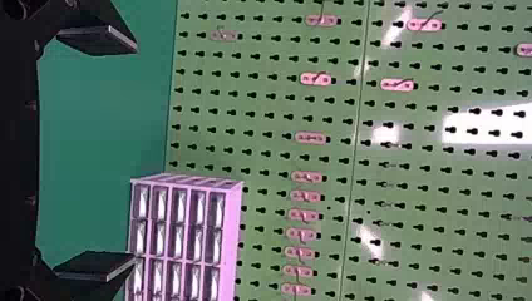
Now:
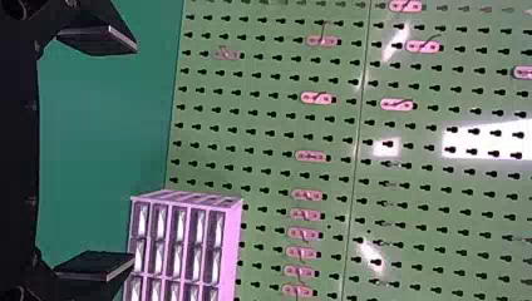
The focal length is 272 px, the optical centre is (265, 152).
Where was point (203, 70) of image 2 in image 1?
[201, 52]
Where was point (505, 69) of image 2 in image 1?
[507, 47]
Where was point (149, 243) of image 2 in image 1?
[150, 225]
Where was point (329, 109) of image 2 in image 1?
[329, 90]
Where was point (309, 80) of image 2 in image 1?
[308, 61]
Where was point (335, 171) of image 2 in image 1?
[335, 152]
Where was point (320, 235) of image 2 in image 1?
[320, 216]
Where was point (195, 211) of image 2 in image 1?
[195, 192]
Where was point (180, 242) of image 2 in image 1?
[180, 223]
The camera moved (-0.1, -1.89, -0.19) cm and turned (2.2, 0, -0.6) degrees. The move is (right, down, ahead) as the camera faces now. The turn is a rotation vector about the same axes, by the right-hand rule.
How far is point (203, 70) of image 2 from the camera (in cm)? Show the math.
In image 1: (201, 52)
Lens distortion: small
With the camera's turn undone = (201, 52) rotated by (-2.2, 0, 0.6) degrees = (203, 63)
Disparity in y = 63 - 70 = -7 px, too small to triangulate
Estimated depth ≈ 73.3 cm
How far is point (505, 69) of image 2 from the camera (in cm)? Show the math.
In image 1: (507, 47)
Lens distortion: small
With the camera's turn undone = (507, 47) rotated by (-2.2, 0, 0.6) degrees = (505, 61)
Disparity in y = 61 - 69 = -8 px, too small to triangulate
Estimated depth ≈ 65.3 cm
